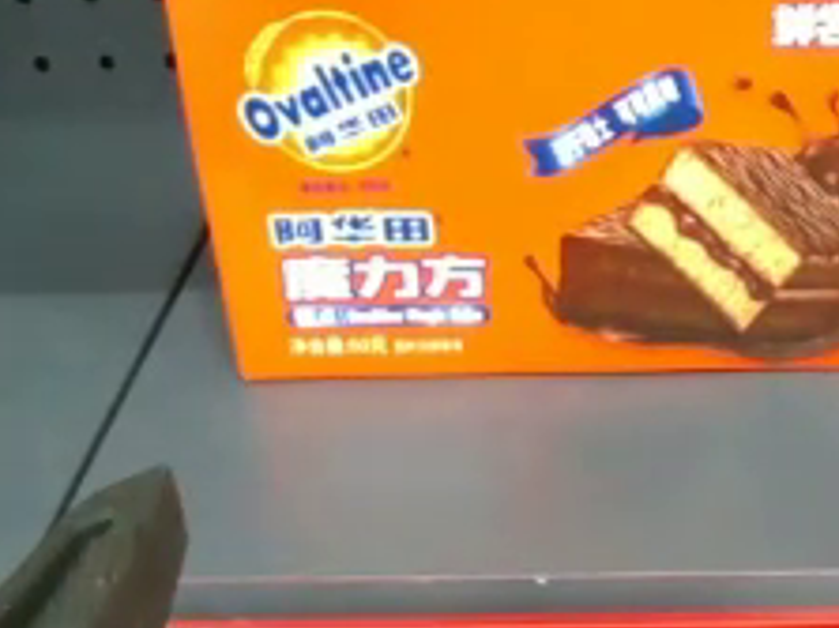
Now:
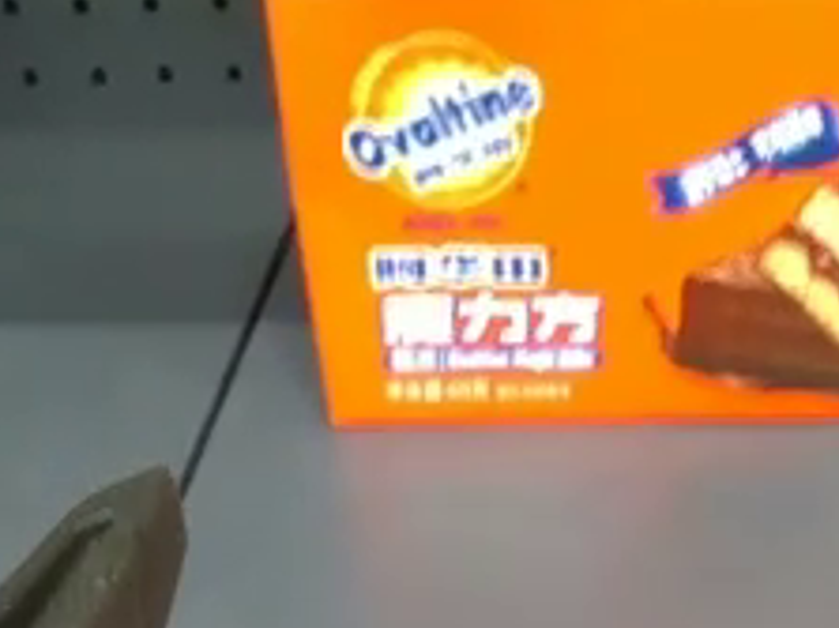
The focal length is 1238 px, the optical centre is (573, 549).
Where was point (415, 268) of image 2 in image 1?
[312, 229]
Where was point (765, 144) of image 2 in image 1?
[627, 110]
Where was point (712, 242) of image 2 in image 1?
[585, 203]
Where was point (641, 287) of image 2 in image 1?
[522, 246]
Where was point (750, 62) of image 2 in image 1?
[608, 34]
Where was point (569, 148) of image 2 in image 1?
[448, 116]
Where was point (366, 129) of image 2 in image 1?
[260, 99]
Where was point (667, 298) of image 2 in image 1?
[547, 256]
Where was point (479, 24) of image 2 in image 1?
[358, 0]
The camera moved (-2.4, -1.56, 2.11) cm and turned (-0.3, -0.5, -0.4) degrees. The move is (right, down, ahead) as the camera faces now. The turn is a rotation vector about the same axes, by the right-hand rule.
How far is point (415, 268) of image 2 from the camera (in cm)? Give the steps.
Same point in image 1: (312, 229)
Lens distortion: small
Without the rotation = (312, 229) rotated by (0.3, 0.5, 0.4) degrees = (325, 221)
Parallax in x = 325 - 415 = -90 px
Pixels from centre = 325 - 573 = -248 px
Depth = (focal length * move right - pixels from centre * move ahead) / parallax = (1238 * (-2.4) - (-248) * 2.11) / (-90) = (-2971.2 - (-523.28)) / (-90) = -2447.92 / (-90) = 27.2 cm
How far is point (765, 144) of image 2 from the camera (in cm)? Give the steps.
Same point in image 1: (627, 110)
Lens distortion: small
Without the rotation = (627, 110) rotated by (0.3, 0.5, 0.4) degrees = (641, 103)
Parallax in x = 641 - 765 = -124 px
Pixels from centre = 641 - 573 = 68 px
Depth = (focal length * move right - pixels from centre * move ahead) / parallax = (1238 * (-2.4) - 68 * 2.11) / (-124) = (-2971.2 - 143.48) / (-124) = -3114.68 / (-124) = 25.1 cm
